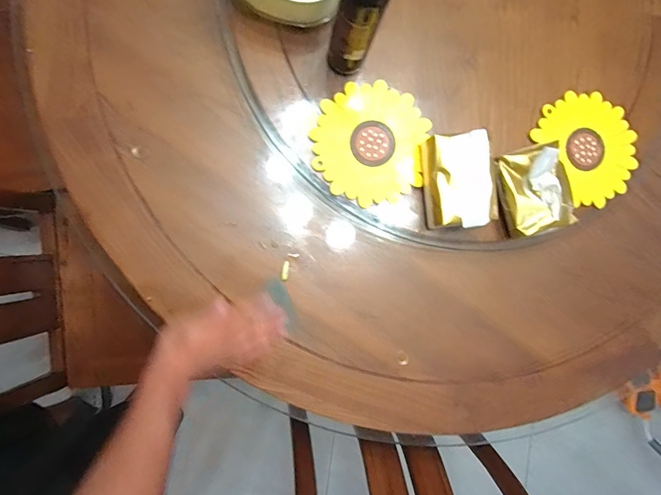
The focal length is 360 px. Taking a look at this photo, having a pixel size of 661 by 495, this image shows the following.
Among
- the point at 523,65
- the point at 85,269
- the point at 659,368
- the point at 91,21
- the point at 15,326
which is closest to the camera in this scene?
the point at 91,21

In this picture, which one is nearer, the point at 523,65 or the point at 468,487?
the point at 523,65

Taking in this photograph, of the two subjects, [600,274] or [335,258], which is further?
[600,274]

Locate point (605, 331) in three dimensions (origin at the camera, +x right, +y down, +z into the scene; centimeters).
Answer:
(49.9, 15.3, 65.5)

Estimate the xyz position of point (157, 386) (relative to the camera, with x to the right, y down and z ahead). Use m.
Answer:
(-0.216, 0.174, 0.449)

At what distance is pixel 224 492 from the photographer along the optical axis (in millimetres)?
1280

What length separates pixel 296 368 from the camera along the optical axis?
0.584 m

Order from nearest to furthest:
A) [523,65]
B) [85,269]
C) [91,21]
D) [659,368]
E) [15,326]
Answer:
[91,21], [523,65], [15,326], [85,269], [659,368]

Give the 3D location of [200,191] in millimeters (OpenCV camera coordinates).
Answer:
(-204, -88, 568)

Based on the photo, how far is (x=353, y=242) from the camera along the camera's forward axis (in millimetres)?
599

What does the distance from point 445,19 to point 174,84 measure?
1.474 feet

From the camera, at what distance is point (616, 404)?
1498mm

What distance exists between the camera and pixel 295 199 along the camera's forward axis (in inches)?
22.49

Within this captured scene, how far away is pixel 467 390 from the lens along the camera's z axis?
2.016 ft

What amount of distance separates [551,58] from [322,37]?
39.0cm

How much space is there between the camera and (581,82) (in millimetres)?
613

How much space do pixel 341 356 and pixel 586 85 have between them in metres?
0.620

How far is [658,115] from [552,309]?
391 mm

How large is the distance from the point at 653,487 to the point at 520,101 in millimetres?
1805

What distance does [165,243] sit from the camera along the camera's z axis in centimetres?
56.5

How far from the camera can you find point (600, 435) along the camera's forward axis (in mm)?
1535

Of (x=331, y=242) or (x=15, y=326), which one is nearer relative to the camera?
(x=331, y=242)

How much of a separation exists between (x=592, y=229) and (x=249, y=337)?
0.620 meters
